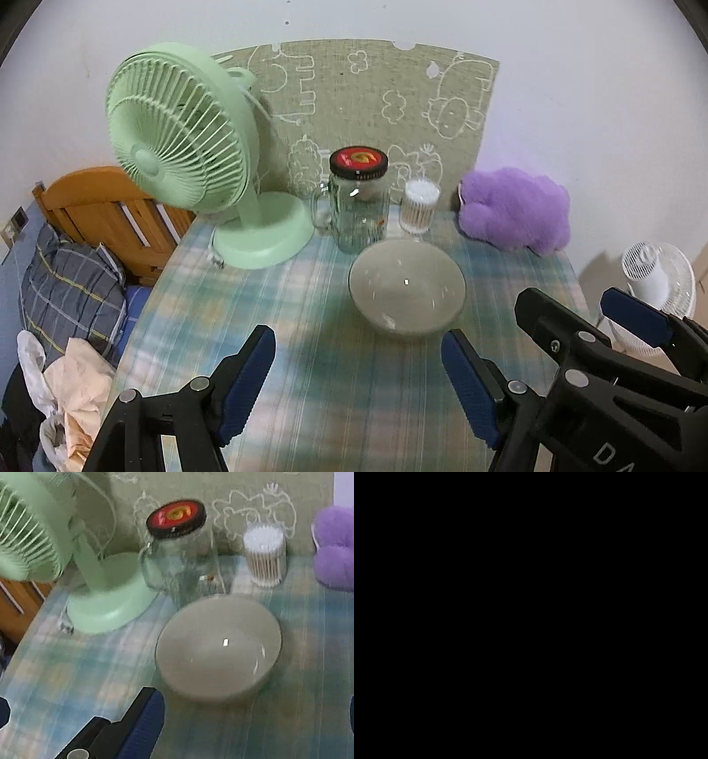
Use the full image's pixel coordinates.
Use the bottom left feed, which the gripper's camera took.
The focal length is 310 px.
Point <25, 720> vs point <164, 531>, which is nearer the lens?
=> point <164, 531>
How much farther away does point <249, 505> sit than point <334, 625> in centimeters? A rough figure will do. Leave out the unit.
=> 8
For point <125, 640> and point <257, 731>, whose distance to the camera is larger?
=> point <125, 640>
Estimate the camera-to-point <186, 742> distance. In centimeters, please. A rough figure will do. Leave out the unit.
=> 31
